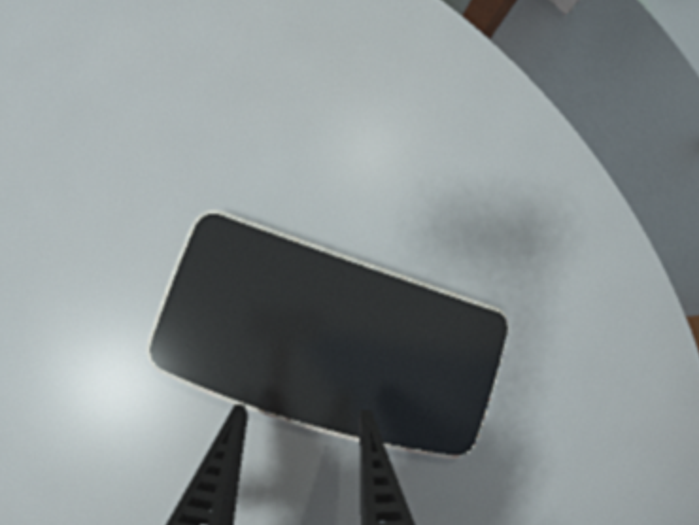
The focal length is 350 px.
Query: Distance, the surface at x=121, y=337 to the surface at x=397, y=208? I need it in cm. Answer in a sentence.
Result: Going straight from the surface at x=121, y=337 to the surface at x=397, y=208 covers 13.9 centimeters.
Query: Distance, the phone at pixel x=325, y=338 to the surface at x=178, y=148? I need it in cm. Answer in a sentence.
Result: Going straight from the phone at pixel x=325, y=338 to the surface at x=178, y=148 covers 11.2 centimeters.
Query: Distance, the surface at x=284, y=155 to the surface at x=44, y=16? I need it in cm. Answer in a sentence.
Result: Going straight from the surface at x=284, y=155 to the surface at x=44, y=16 covers 24.7 centimeters.
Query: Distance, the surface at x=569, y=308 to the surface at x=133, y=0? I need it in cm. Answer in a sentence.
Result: Going straight from the surface at x=569, y=308 to the surface at x=133, y=0 covers 34.2 centimeters.
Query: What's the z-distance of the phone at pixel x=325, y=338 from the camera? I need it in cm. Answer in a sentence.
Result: The phone at pixel x=325, y=338 sits 13.5 centimeters from the camera.
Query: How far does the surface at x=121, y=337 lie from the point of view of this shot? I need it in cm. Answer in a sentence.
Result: Measured from the camera, the surface at x=121, y=337 is 12.6 centimeters away.
